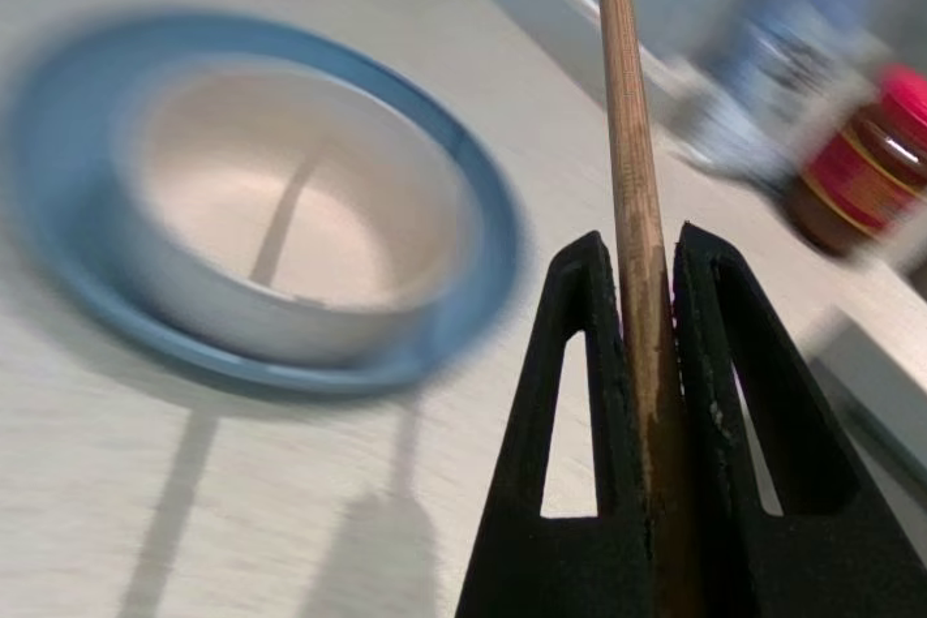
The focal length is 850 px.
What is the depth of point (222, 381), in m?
0.286
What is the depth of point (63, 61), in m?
0.322
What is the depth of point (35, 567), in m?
0.220
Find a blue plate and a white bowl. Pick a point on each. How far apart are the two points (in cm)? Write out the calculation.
Blue plate: at (80, 85), depth: about 33.0 cm
White bowl: at (300, 237), depth: about 34.5 cm
Difference across the image: about 10.1 cm
Depth difference = 34.5 - 33.0 = 1.5 cm
Distance = sqrt(difference across the image^2 + depth difference^2) = sqrt(10.1^2 + 1.5^2) = 10.2 cm
